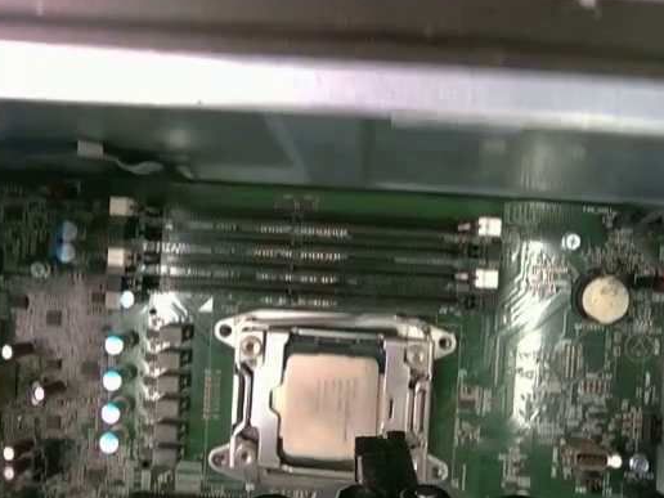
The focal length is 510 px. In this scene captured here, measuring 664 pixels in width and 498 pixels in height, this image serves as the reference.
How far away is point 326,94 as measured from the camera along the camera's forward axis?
0.070 m

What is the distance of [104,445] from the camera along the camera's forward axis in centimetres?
21.3

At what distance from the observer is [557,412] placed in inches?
8.46

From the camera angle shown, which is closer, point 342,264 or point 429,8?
point 429,8

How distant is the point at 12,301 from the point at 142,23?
0.196 metres

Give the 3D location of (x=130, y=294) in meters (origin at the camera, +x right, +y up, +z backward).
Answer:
(-0.084, -0.019, -0.215)

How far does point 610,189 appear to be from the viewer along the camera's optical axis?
0.611 feet

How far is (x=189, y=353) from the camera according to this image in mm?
221

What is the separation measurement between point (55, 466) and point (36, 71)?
204 millimetres

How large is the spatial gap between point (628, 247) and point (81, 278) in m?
0.237

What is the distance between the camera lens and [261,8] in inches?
2.76

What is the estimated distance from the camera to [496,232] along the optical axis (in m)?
0.201

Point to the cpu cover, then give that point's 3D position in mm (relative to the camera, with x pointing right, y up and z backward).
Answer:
(330, 328), at (-1, -34, -216)

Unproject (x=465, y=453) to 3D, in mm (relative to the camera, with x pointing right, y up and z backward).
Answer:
(57, -88, -216)

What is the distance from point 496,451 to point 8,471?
0.666ft

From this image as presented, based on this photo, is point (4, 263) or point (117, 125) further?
point (4, 263)

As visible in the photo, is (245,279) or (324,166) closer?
(324,166)

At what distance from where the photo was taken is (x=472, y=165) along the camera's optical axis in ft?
0.540
